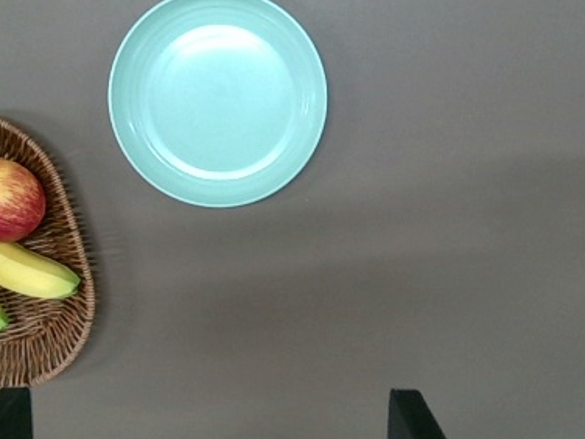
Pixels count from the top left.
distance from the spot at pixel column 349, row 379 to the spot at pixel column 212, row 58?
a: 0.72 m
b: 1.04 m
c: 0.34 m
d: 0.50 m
c
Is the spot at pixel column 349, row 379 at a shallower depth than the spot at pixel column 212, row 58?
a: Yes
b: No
b
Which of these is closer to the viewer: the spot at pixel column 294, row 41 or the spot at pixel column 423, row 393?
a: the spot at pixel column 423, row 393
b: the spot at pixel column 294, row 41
b
